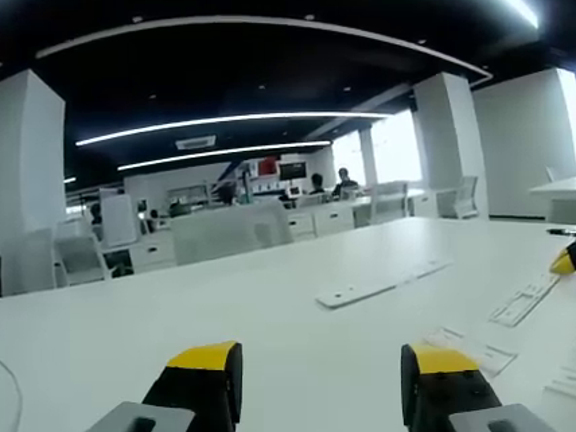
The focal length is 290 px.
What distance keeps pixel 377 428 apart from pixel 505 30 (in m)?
4.279

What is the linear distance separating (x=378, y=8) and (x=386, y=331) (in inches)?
127.58

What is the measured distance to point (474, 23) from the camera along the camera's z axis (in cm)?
229.9

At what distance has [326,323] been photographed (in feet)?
1.241

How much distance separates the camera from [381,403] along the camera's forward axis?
19.2 cm

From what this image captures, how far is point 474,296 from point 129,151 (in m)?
6.262

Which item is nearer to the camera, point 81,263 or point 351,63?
point 81,263

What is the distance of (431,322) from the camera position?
317 mm

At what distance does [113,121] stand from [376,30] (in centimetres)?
425.8

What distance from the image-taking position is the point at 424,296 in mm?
405

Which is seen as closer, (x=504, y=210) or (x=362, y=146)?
(x=504, y=210)

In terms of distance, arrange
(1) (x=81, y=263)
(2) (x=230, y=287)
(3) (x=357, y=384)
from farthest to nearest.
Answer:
1. (1) (x=81, y=263)
2. (2) (x=230, y=287)
3. (3) (x=357, y=384)

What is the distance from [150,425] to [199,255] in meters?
1.055

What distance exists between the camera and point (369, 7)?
233.0 cm

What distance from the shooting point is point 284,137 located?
571.8cm

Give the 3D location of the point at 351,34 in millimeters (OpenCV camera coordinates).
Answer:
(712, -2226, 2876)

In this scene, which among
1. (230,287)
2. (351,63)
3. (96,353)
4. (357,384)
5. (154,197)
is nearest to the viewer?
(357,384)

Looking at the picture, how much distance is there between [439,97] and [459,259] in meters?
4.163

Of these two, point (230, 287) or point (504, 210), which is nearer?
point (230, 287)

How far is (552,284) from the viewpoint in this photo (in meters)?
0.300

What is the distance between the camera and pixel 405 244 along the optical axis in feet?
2.677

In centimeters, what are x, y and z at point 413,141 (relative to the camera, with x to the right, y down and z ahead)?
(237.0, -144.7, 491.7)

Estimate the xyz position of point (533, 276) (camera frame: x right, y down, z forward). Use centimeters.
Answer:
(43.7, 10.5, 35.7)
